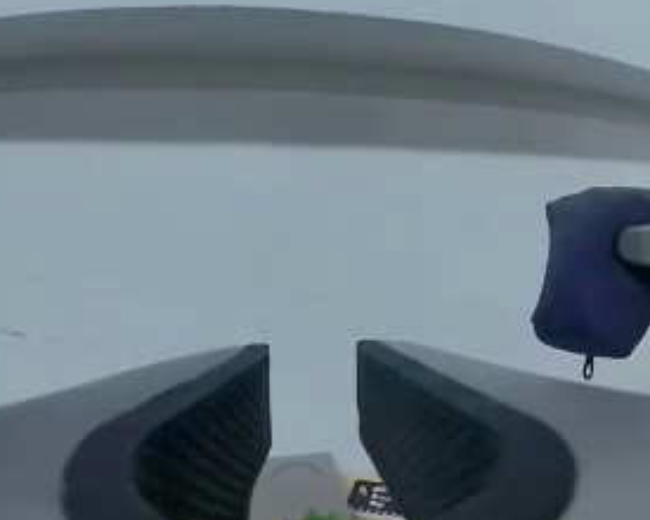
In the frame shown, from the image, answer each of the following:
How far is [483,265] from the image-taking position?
65.9 centimetres

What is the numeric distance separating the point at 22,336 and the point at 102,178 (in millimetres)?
316

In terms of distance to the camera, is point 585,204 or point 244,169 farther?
point 244,169

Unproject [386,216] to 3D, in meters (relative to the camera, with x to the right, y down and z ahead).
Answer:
(0.107, -0.074, 0.612)

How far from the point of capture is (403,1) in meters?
0.412

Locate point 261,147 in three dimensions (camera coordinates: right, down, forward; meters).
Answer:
(-0.106, -0.183, 0.559)

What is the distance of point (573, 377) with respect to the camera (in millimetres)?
726

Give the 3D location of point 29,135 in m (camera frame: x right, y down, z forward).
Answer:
(-0.515, -0.191, 0.480)

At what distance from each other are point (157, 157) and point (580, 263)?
572 mm

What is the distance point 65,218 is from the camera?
509 millimetres

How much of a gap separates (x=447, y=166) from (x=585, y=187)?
1.195ft

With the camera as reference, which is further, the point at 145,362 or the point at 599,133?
the point at 599,133

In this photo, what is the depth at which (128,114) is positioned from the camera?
1.678 feet

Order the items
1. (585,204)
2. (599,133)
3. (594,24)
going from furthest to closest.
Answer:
1. (599,133)
2. (594,24)
3. (585,204)

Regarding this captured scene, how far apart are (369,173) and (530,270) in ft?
1.283

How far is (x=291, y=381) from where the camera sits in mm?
612

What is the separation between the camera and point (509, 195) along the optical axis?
658mm

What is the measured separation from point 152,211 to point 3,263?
293 mm

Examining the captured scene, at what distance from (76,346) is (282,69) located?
59.1cm

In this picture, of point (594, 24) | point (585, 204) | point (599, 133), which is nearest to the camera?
point (585, 204)

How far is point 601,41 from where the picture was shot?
48.5 cm

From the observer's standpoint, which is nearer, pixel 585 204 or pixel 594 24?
pixel 585 204

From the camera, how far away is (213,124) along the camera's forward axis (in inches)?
21.27
